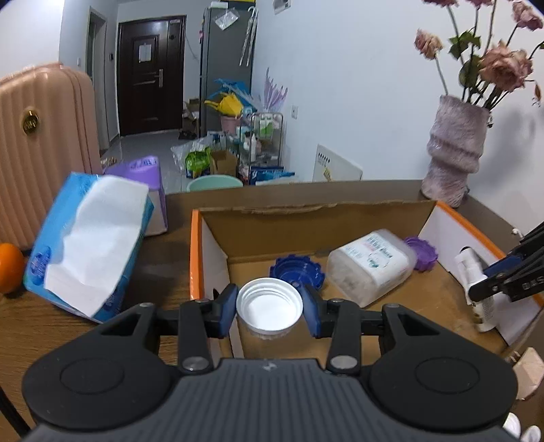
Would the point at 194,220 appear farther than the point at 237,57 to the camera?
No

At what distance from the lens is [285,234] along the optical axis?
0.909 feet

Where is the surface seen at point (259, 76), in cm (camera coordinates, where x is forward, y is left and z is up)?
(220.6, 12.1, 148.8)

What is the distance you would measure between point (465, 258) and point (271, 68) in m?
2.23

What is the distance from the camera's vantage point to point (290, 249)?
28.8cm

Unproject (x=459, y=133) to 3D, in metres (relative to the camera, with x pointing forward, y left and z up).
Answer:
(0.384, -0.379, 0.190)

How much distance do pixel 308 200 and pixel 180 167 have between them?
87.26 inches

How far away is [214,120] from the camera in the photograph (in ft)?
8.53

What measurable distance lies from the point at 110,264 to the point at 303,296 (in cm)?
15.0

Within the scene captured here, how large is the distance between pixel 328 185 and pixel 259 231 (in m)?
0.26

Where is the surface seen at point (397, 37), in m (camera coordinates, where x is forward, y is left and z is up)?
(0.694, -0.495, 0.739)

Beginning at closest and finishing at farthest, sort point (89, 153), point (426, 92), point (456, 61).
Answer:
point (89, 153)
point (456, 61)
point (426, 92)

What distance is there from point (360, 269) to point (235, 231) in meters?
0.13

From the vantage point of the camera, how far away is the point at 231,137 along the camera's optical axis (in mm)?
2296

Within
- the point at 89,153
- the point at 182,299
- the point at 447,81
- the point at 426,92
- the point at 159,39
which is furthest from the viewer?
the point at 159,39

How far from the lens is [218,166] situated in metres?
2.09

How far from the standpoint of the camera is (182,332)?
0.07 m

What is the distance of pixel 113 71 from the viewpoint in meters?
2.96

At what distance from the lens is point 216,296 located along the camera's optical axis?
188 mm

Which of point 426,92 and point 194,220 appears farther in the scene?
point 426,92

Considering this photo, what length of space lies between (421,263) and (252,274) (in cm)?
20.8

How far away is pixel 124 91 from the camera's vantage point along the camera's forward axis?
3.29 m

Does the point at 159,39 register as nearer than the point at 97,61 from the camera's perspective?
No
